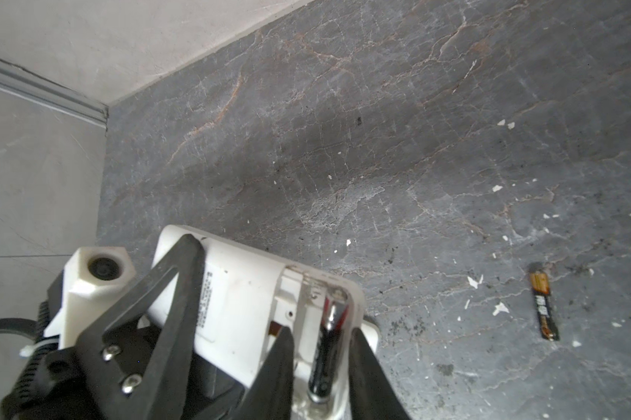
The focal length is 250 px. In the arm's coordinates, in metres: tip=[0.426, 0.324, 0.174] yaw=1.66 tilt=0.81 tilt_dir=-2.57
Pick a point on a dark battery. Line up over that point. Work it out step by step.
Dark battery: at (539, 279)
Spot straight below the gripper: (325, 334)
Gap right in the picture ≈ 0.107 m
Gap up in the picture ≈ 0.011 m
Picture right, in the arm's axes = (cos(yaw), sin(yaw)) = (cos(1.66), sin(1.66)) = (-0.089, 0.996)
Picture up, in the arm's axes = (-sin(yaw), cos(yaw)) = (-0.996, -0.089)
Move = gap right × picture right + gap up × picture up = 0.107 × (-0.089, 0.996) + 0.011 × (-0.996, -0.089) = (-0.020, 0.106) m
Goal = tip + move = (0.426, 0.324) + (-0.020, 0.106) = (0.406, 0.430) m
Distance to move = √((-0.020)² + 0.106²) = 0.108 m
Lined up before moving (within 0.02 m)? 0.108 ≥ 0.02, so no
